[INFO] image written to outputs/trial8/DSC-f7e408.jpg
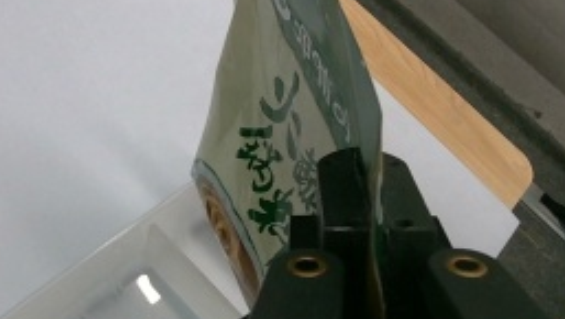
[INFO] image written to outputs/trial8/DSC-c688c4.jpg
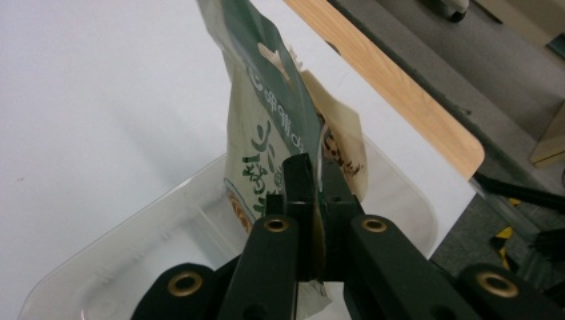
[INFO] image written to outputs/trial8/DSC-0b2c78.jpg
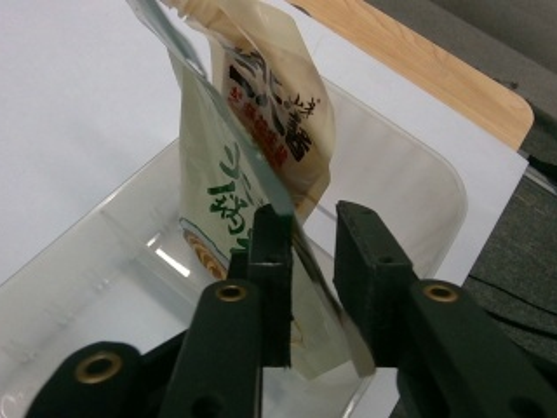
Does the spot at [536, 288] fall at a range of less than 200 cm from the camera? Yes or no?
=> Yes.
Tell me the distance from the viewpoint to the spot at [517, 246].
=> About 102.1 cm.
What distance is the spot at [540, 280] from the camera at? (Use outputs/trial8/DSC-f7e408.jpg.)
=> About 114.7 cm.
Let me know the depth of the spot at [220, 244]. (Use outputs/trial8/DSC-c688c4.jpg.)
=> About 24.4 cm.
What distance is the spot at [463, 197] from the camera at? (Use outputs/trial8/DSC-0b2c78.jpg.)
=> About 17.4 cm.
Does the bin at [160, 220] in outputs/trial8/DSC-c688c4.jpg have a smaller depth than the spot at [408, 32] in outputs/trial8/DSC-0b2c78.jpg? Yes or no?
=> Yes.
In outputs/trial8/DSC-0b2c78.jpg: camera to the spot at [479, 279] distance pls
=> About 96.7 cm.
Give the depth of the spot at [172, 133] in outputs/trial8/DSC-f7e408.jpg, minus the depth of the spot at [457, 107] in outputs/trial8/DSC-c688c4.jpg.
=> -92.2 cm.
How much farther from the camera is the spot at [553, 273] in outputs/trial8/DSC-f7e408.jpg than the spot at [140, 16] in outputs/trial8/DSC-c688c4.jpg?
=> 83.9 cm.
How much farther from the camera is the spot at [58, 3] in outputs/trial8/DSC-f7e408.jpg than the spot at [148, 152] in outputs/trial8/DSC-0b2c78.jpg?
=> 13.2 cm.
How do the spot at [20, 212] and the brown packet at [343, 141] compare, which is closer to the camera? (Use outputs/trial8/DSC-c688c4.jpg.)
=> The brown packet at [343, 141].
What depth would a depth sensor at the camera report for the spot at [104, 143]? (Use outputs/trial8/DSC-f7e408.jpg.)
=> About 34.8 cm.
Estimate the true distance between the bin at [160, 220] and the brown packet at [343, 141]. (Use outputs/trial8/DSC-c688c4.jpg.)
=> About 18.2 cm.
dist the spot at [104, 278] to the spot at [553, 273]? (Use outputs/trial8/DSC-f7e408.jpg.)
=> About 119.3 cm.
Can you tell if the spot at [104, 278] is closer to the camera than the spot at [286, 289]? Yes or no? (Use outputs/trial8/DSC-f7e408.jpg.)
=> No.
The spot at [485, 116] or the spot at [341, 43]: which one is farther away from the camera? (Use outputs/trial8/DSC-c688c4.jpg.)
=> The spot at [485, 116].
